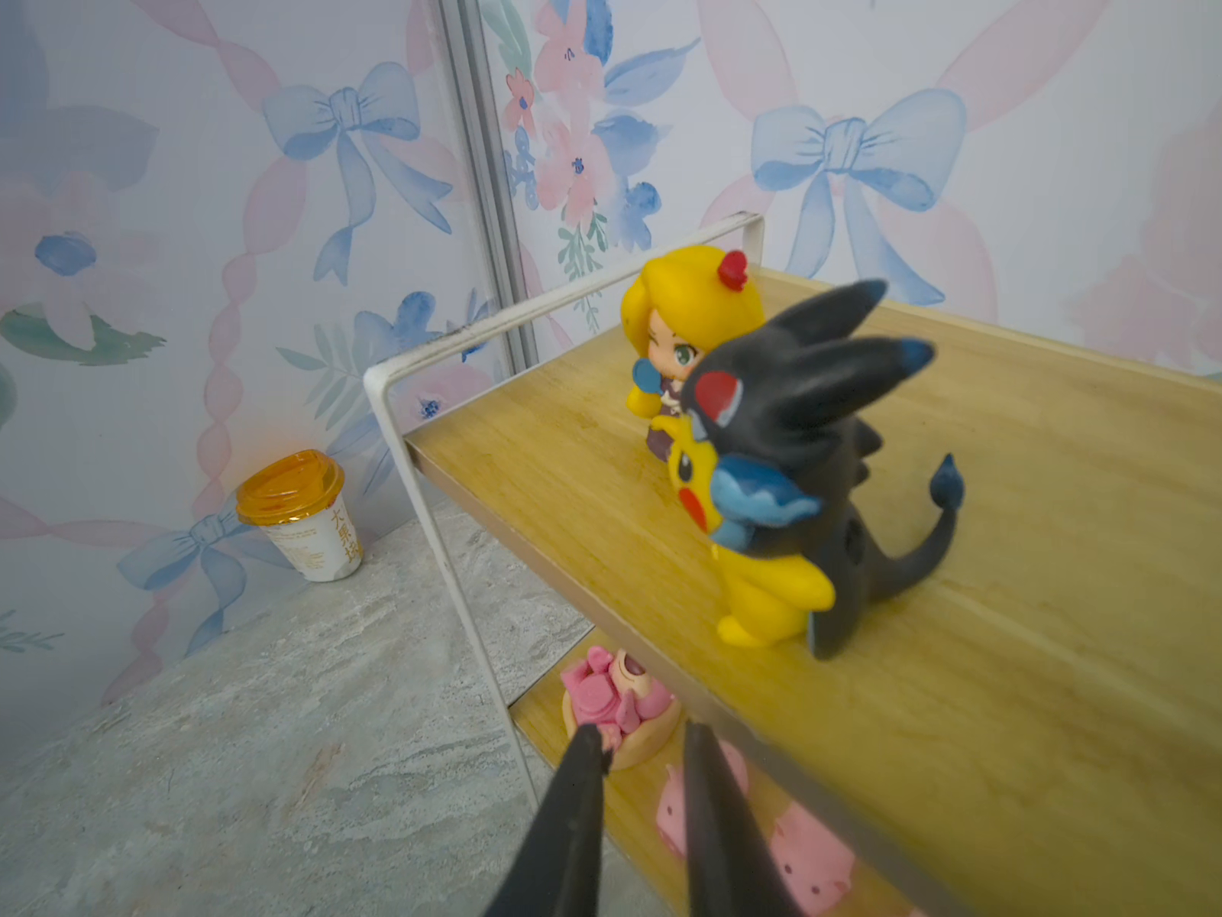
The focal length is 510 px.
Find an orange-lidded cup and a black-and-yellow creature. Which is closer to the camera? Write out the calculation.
Orange-lidded cup: pixel (287, 501), depth ≈ 49.7 cm
Black-and-yellow creature: pixel (771, 437), depth ≈ 8.9 cm
Comparison: 8.9 < 49.7
Closer to the camera: black-and-yellow creature
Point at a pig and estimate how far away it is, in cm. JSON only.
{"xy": [812, 857], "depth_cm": 20.4}
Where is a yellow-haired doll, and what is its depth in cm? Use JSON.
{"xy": [690, 307], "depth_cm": 12.0}
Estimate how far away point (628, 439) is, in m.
0.16
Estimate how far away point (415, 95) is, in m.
0.51
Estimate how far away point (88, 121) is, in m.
0.36
